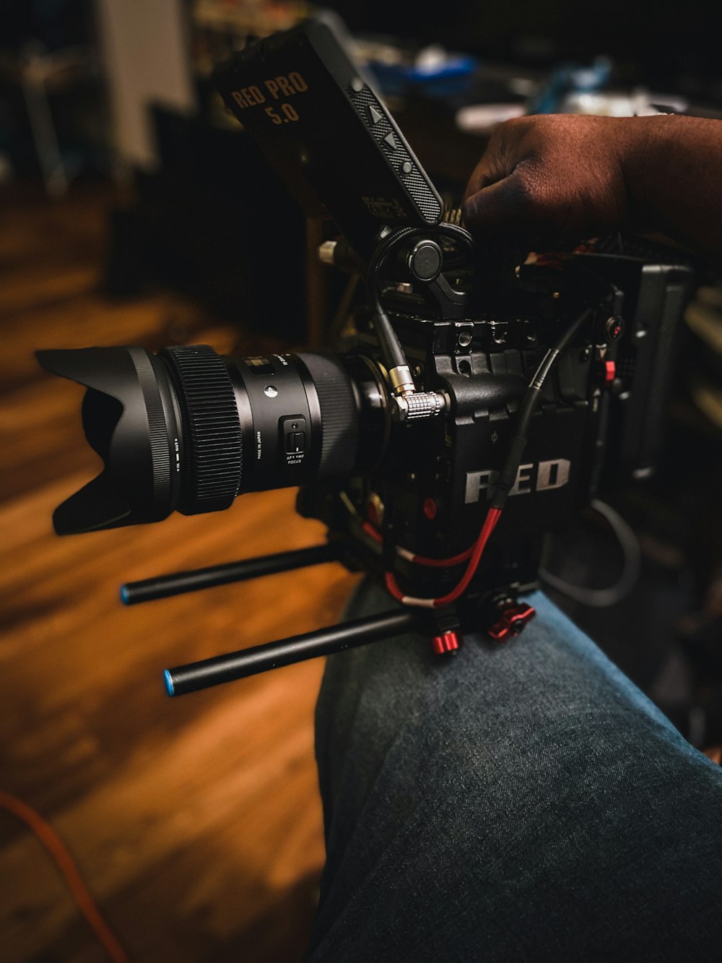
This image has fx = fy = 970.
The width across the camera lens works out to 8 cm.
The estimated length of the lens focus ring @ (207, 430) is 8 cm.
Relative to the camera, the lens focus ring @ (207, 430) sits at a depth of 47 cm.
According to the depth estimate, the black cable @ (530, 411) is 48 cm from the camera.
